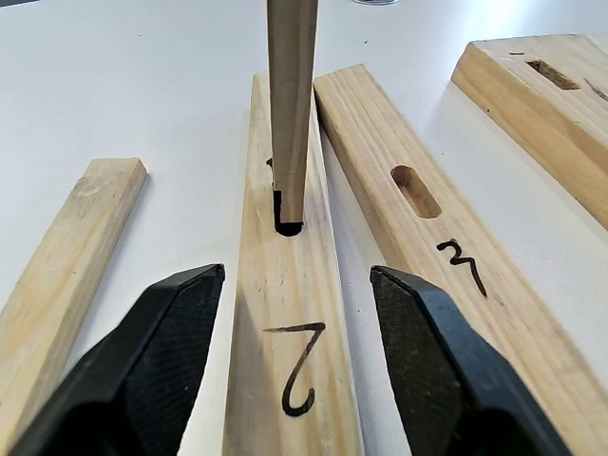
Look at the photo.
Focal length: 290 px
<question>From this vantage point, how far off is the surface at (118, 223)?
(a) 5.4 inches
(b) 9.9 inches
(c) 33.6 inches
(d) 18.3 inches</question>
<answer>(a) 5.4 inches</answer>
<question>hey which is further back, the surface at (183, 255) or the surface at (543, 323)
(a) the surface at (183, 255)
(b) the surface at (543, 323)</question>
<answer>(a) the surface at (183, 255)</answer>
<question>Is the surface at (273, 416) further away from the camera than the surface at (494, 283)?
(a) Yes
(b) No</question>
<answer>(b) No</answer>
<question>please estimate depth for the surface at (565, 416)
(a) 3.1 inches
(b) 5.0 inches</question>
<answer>(a) 3.1 inches</answer>
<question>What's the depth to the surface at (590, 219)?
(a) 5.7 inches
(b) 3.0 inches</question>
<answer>(a) 5.7 inches</answer>
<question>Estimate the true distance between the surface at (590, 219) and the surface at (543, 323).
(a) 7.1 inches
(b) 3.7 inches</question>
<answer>(b) 3.7 inches</answer>
